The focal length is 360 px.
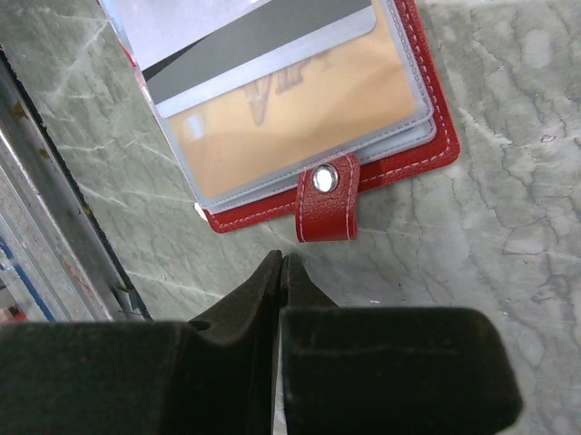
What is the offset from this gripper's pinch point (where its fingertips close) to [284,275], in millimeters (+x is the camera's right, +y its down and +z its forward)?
(-1, 3, -35)

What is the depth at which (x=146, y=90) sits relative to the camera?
5.39 inches

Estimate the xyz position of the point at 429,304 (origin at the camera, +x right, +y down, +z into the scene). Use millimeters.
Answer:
(52, 35, 140)

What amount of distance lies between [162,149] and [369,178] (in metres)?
0.093

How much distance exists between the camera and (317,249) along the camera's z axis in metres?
0.149

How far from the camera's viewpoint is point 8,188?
8.29 inches

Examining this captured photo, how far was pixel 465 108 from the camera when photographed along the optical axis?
0.109m

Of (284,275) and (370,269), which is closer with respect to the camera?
(284,275)

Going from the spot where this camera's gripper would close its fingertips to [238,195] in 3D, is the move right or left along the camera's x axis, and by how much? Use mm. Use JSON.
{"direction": "left", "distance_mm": 19}

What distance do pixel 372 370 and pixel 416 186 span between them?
102 millimetres

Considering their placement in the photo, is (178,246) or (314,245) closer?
(314,245)

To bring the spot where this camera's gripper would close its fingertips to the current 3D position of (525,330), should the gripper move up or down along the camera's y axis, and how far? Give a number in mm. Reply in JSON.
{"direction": "down", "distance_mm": 26}

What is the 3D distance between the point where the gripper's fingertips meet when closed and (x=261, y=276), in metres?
0.039

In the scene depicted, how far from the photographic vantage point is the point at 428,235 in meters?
0.129

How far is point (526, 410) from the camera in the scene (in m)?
0.143

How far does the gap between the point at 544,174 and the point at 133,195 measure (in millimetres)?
170

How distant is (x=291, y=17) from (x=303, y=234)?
0.225 feet

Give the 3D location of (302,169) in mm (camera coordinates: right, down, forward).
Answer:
(2, -16, 122)

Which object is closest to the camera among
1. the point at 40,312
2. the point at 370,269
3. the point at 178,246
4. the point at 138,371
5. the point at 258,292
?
the point at 138,371

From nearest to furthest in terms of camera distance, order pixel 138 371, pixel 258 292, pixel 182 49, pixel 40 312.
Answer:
1. pixel 138 371
2. pixel 258 292
3. pixel 182 49
4. pixel 40 312

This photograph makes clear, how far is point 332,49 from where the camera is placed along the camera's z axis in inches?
4.08

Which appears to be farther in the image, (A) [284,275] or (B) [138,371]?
(A) [284,275]

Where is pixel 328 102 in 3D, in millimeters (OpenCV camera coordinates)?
(10, -35, 110)

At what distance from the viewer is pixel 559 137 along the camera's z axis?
0.103m

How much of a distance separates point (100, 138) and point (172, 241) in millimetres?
59

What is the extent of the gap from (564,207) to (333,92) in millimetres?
80

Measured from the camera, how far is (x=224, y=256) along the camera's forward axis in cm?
16.9
